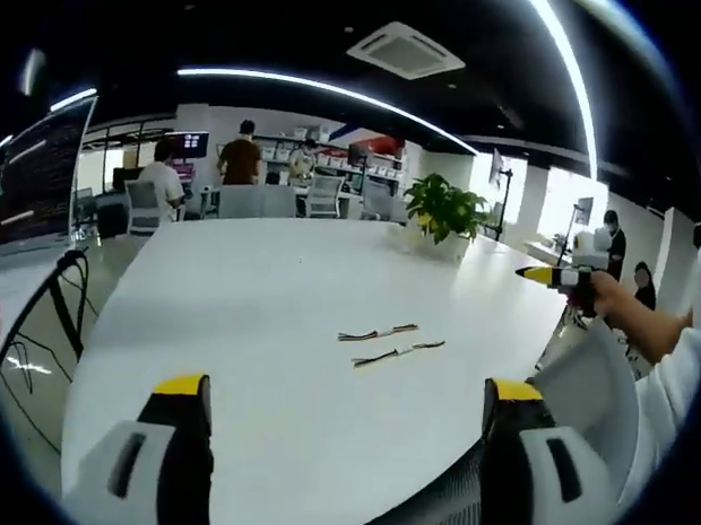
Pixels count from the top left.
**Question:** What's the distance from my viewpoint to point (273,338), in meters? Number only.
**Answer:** 0.349

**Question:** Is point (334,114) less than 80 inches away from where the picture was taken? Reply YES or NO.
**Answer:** NO.

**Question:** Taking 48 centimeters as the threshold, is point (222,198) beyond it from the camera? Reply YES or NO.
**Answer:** YES.

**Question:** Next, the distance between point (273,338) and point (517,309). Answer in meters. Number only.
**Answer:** 0.646

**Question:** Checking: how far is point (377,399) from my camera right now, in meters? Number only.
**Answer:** 0.266

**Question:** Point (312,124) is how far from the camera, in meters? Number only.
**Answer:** 5.181

